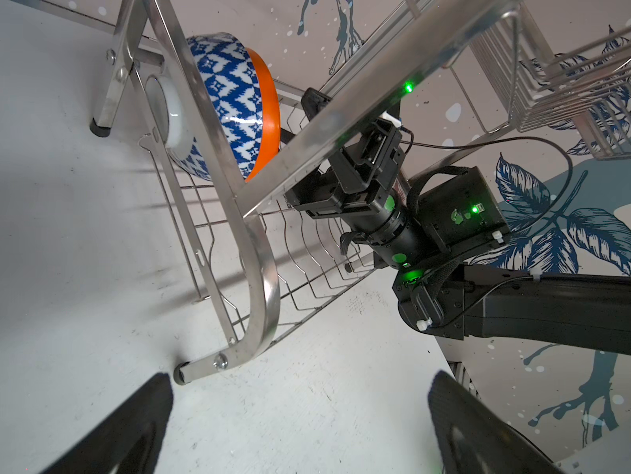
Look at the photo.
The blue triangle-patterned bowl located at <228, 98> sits 7 in from the camera.
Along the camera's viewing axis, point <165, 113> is 7 in out.
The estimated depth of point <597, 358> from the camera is 22 in.
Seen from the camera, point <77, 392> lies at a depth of 7 in.
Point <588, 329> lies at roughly 10 in from the camera.
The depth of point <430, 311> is 11 in.
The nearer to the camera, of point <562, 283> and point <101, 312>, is point <101, 312>.
